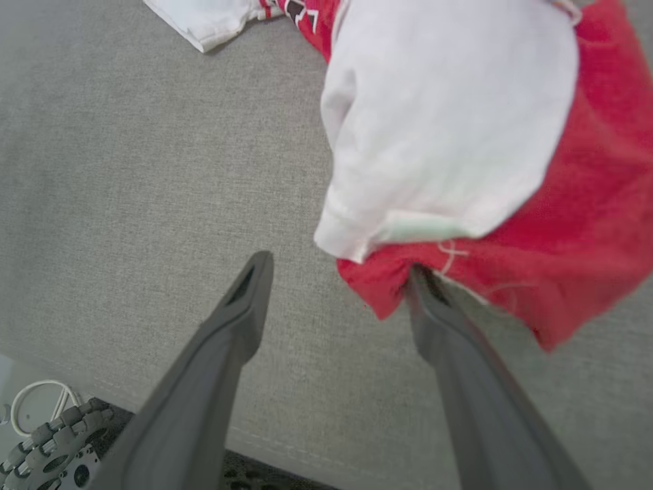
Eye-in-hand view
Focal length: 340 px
(1) Where in the image do you see any garment, and how far from the camera (in millimeters)?
Solution: (x=605, y=190), 100 millimetres
(2) depth of the wheel at (x=44, y=459)
Reply in plain English.
Solution: Maybe 396 millimetres.
(3) What is the distance between the camera and the point at (x=573, y=216)? Reply in plain English.
Solution: 102 millimetres or so.
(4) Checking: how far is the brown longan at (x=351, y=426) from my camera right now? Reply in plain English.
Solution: No brown longan in view, so I can't say.
